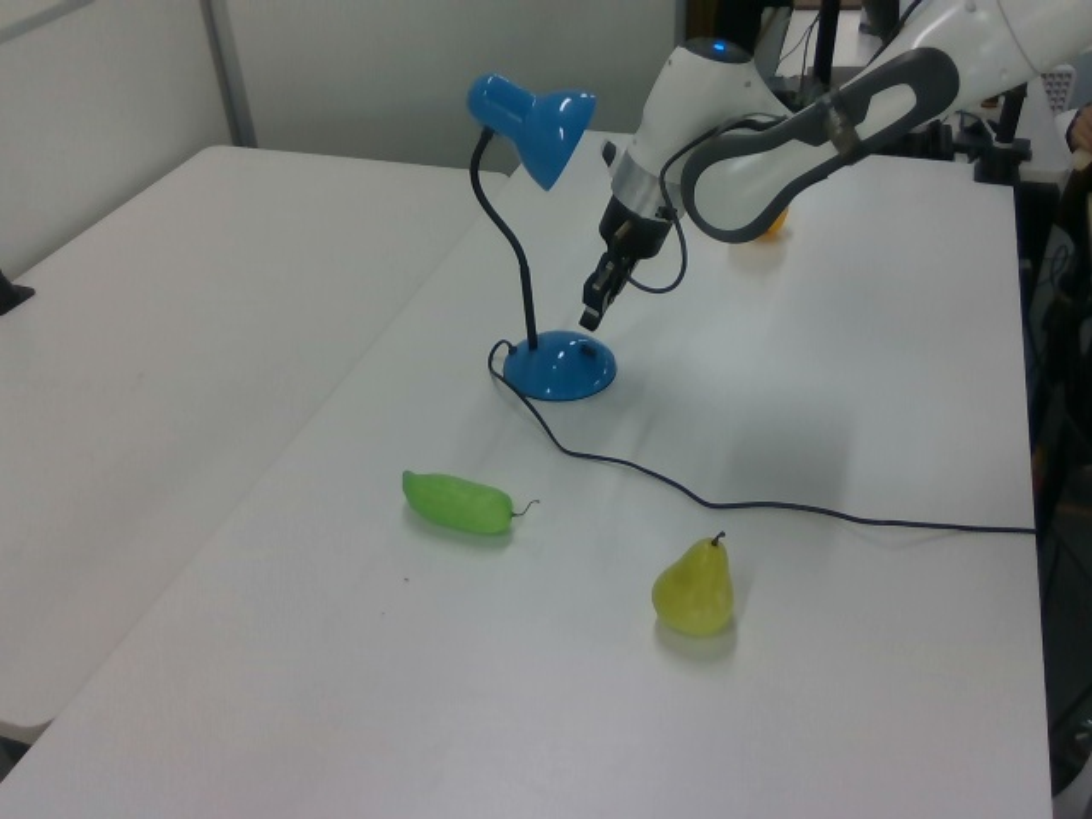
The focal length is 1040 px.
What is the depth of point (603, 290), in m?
1.136
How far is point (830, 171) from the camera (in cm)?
92.3
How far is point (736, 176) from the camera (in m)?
0.940
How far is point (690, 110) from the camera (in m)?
1.013
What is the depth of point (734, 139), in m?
0.953
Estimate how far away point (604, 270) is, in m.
1.144
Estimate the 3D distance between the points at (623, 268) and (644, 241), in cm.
5.4
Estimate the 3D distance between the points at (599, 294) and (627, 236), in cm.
7.0
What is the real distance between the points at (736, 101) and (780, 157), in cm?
11.8
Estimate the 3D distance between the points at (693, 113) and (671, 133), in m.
0.030
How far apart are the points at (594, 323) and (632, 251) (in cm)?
12.6
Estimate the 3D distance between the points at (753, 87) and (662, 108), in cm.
8.9
